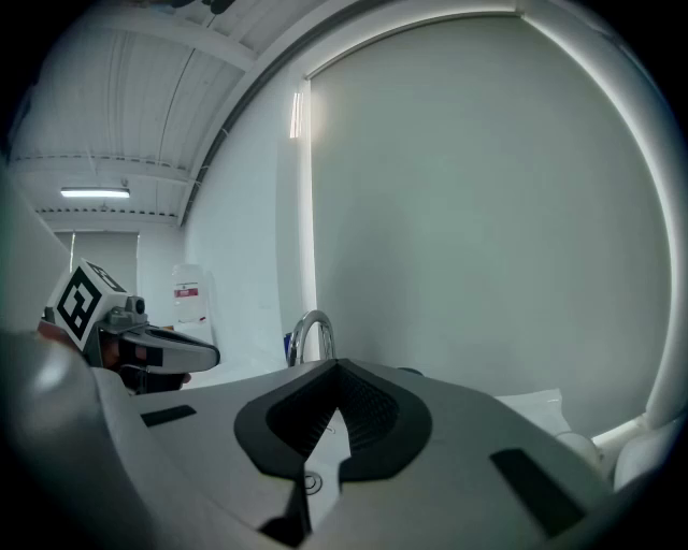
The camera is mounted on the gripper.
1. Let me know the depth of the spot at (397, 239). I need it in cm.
About 45.9cm from the camera.
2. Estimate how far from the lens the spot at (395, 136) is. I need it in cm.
About 44.4cm.
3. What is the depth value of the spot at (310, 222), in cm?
It's roughly 64.1cm from the lens.
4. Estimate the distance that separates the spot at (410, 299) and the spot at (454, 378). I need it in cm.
They're about 26.8cm apart.
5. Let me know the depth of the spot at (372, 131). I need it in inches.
Around 19.2in.
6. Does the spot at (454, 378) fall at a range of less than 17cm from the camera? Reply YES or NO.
NO.
